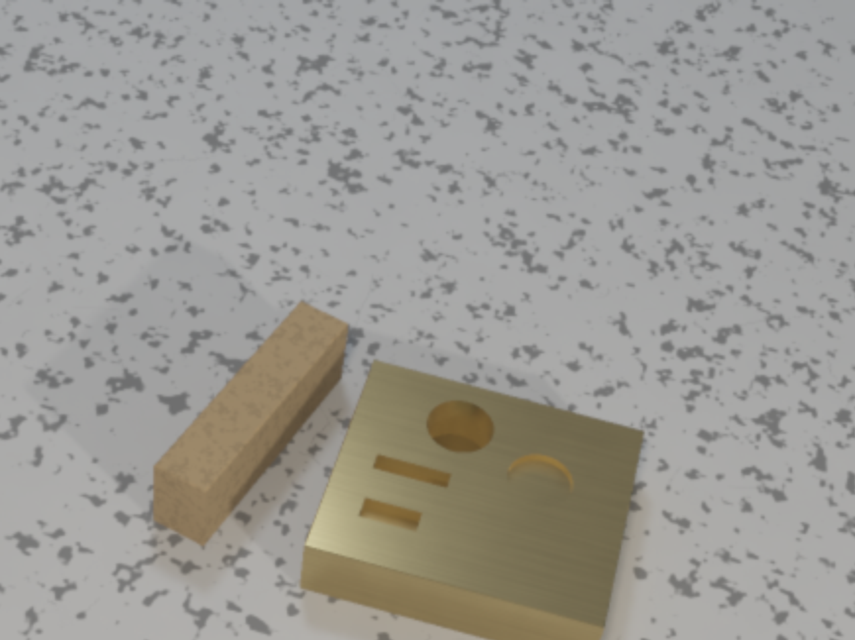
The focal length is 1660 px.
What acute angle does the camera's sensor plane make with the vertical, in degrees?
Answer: 46°
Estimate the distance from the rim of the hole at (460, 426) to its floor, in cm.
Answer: 2 cm
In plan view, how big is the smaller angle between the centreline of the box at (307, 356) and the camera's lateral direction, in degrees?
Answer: 62°
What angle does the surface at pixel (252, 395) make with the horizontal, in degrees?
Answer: 0°
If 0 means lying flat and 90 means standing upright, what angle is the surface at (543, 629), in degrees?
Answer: 90°
